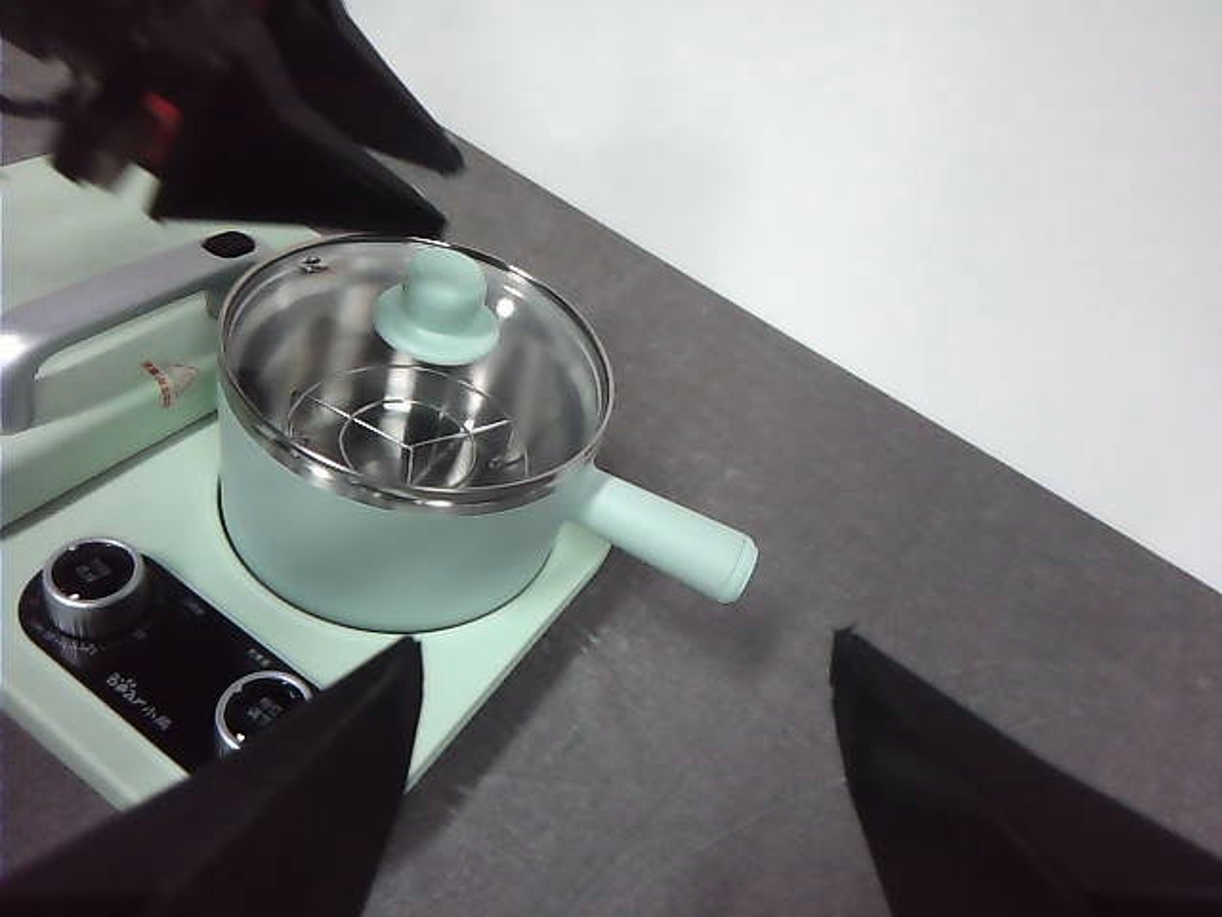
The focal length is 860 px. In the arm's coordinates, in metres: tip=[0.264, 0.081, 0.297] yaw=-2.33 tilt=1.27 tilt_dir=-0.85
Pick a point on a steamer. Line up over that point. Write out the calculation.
Steamer: pixel (384, 543)
Going straight down, the gripper lands: below the image
Error right in the image ≈ -0.052 m
Error up in the image ≈ 0.149 m
Image right, in the arm's axes = (cos(yaw), sin(yaw)) = (cos(-2.33), sin(-2.33)) = (-0.688, -0.725)
Image up, in the arm's axes = (-sin(yaw), cos(yaw)) = (0.725, -0.688)
Move = error right × image right + error up × image up = -0.052 × (-0.688, -0.725) + 0.149 × (0.725, -0.688) = (0.144, -0.065) m
New position = tip + move = (0.264, 0.081) + (0.144, -0.065) = (0.408, 0.016) m
Distance to move = √(0.144² + (-0.065)²) = 0.158 m
Lined up already (within 0.02 m)? 0.158 ≥ 0.02, so no
